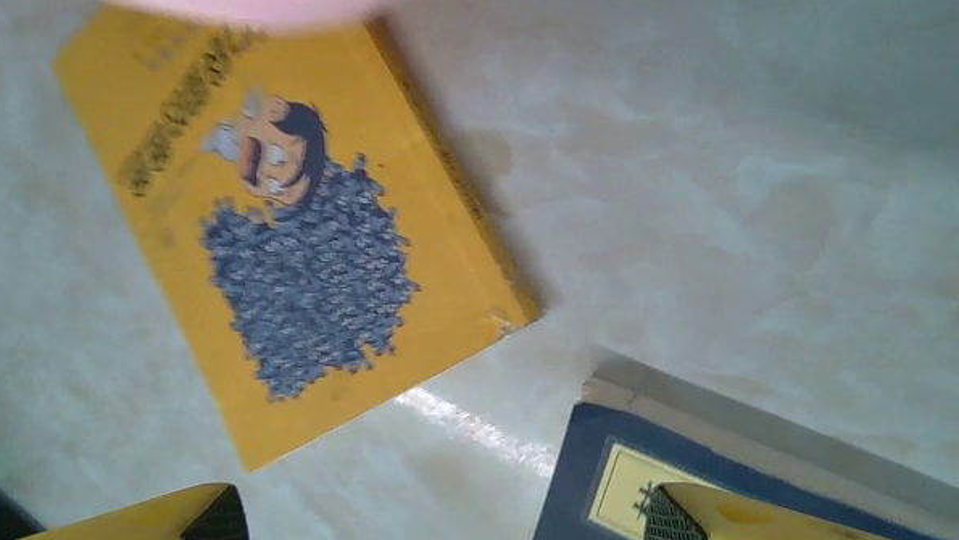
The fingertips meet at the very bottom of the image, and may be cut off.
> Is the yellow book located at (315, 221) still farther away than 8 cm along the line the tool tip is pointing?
Yes.
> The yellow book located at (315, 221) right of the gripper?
No.
